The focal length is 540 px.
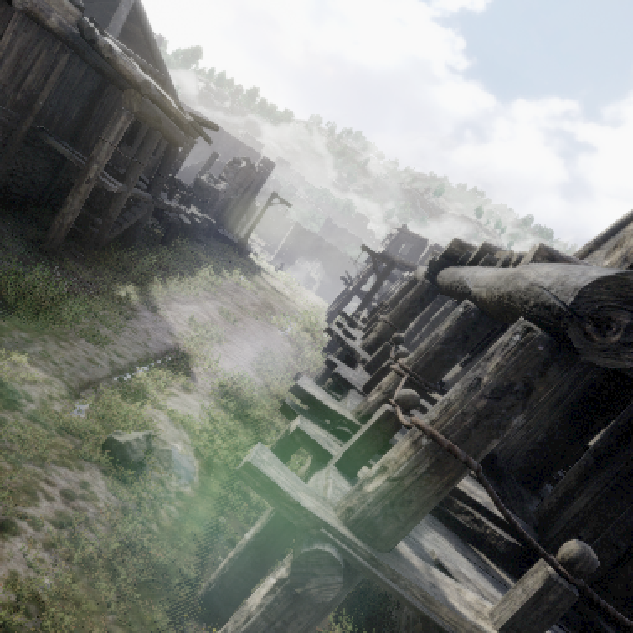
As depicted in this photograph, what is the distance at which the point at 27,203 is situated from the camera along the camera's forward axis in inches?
572

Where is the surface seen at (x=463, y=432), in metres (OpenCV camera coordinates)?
(0.89, 0.71, 3.48)

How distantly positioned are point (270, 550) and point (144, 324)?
24.8 ft

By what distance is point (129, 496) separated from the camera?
6.75 metres

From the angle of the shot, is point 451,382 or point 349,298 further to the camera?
point 349,298

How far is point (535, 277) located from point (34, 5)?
38.8ft

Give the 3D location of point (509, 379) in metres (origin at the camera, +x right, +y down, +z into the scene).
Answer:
(1.18, 0.37, 3.48)

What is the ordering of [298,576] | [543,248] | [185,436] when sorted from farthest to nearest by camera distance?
[185,436] > [543,248] > [298,576]

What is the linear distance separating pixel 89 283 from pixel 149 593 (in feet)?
29.5

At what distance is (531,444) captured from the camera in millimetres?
7711

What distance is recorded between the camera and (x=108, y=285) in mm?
13512

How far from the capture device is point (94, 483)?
654 centimetres

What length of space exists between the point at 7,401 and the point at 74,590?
289 centimetres

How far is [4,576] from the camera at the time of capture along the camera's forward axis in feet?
15.3

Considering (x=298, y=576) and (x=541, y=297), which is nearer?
(x=298, y=576)

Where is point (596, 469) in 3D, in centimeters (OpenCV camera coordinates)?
(295, 160, 614)

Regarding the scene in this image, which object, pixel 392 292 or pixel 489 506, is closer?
pixel 489 506

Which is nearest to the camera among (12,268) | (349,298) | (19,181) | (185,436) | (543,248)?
(543,248)

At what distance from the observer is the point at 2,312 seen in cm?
885

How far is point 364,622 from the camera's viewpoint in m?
8.14

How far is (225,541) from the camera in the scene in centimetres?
769

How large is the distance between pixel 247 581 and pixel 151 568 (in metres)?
1.09

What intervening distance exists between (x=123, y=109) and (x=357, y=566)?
12323mm
